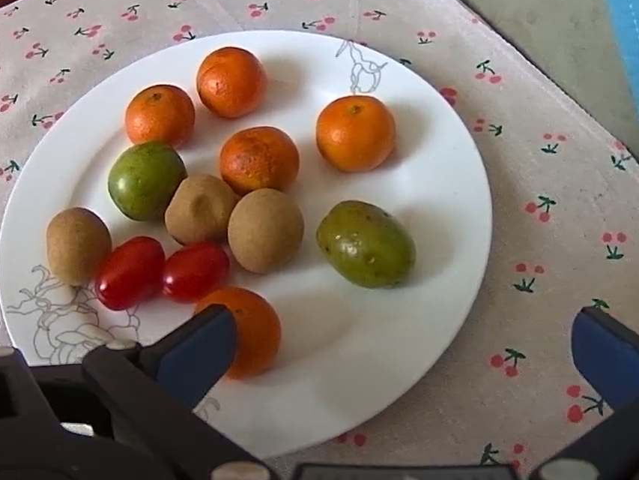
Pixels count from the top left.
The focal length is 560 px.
<question>will need to grip the orange @ (x=355, y=128), how wide is it
A rough figure will do. Reply in plain English.</question>
<answer>The orange @ (x=355, y=128) is roughly 3 cm across.</answer>
<question>Quick one: depth of the white plate? A rough figure will do. Reply in plain English.</question>
<answer>Seen from the camera, the white plate lies at a depth of 18 cm.</answer>
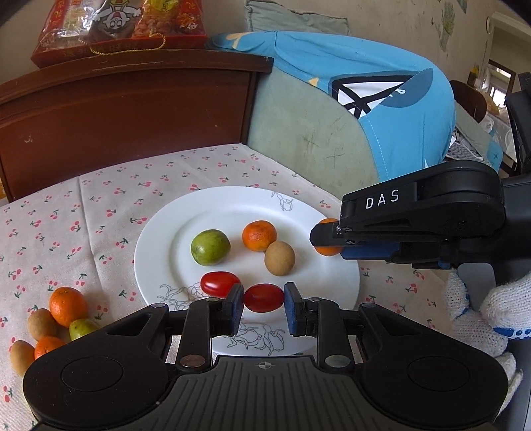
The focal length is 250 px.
<question>will need to grip the green fruit @ (x=211, y=246), how wide is it
A rough figure will do. Reply in plain English.</question>
<answer>The green fruit @ (x=211, y=246) is roughly 3 cm across.</answer>
<question>Quick one: depth of the green fruit @ (x=211, y=246)? A rough figure will do. Reply in plain English.</question>
<answer>Seen from the camera, the green fruit @ (x=211, y=246) lies at a depth of 19 cm.</answer>
